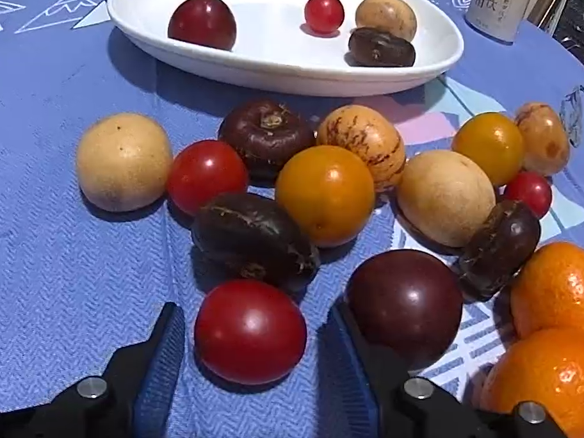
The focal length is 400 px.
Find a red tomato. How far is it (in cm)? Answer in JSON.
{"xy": [251, 330], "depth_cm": 10.2}
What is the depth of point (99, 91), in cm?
21.3
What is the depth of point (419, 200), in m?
0.149
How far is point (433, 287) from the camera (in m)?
0.105
